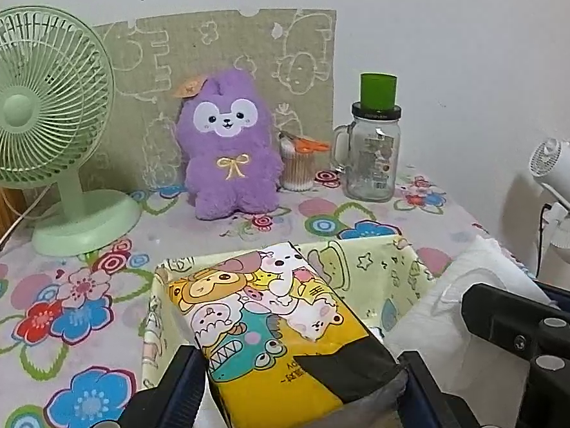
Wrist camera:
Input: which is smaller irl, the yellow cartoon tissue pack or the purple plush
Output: the yellow cartoon tissue pack
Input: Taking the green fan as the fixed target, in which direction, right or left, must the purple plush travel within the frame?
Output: left
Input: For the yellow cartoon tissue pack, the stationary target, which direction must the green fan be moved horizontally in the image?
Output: right
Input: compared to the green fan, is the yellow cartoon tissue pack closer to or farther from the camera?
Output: closer
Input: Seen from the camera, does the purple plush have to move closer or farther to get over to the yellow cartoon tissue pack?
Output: closer
